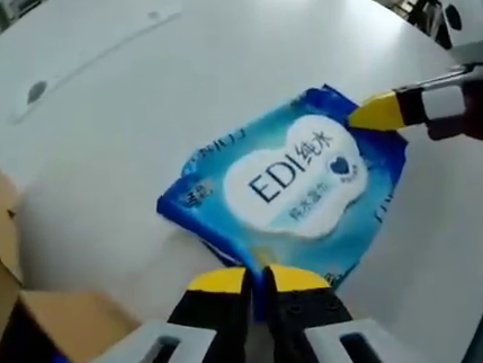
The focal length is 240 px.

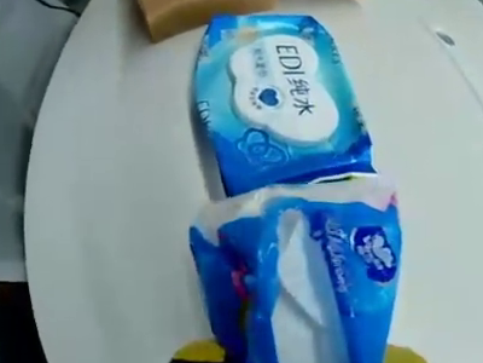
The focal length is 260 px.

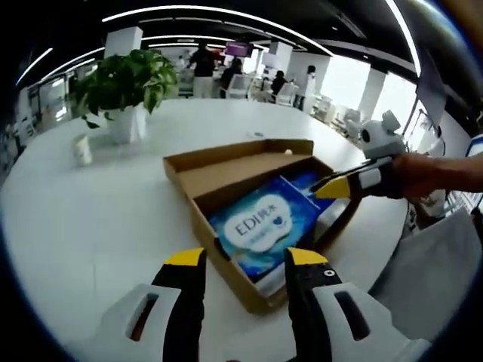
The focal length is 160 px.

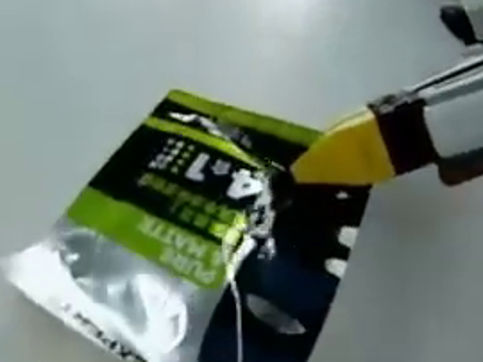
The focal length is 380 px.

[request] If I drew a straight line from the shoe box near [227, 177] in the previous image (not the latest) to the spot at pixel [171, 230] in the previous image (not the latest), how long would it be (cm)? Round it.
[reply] It comes to 13 cm.
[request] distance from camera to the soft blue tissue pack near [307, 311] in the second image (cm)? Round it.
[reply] 6 cm.
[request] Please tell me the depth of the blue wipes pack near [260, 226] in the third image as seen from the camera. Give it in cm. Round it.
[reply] 23 cm from the camera.
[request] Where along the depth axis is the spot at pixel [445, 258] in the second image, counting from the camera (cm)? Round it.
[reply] 16 cm.
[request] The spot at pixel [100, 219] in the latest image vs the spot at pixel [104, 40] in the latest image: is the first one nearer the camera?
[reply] Yes
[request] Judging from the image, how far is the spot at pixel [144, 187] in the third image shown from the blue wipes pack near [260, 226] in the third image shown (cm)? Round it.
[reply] Around 25 cm, point to point.
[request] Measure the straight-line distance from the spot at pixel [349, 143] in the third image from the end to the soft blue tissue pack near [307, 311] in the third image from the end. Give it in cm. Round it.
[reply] Looks like 13 cm.
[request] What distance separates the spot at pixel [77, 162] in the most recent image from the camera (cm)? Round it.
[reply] It's about 16 cm away.
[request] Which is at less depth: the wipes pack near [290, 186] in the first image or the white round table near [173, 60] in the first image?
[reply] Should be the wipes pack.
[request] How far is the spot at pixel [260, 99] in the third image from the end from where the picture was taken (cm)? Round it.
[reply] Maybe 17 cm.
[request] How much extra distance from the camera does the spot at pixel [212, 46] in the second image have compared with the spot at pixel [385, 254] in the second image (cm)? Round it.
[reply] The spot at pixel [212, 46] in the second image is 13 cm farther back.
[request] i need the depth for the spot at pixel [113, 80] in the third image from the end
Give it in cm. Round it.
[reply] It's about 24 cm away.
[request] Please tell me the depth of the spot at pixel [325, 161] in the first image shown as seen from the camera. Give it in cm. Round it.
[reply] Roughly 15 cm.
